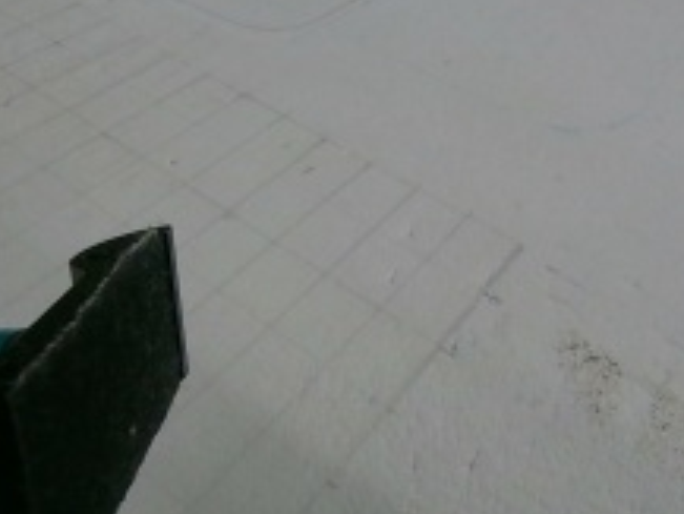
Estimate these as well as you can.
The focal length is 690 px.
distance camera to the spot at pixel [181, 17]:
0.289 m
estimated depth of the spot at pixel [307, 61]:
0.271 m
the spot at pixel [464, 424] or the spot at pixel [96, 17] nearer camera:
The spot at pixel [464, 424]
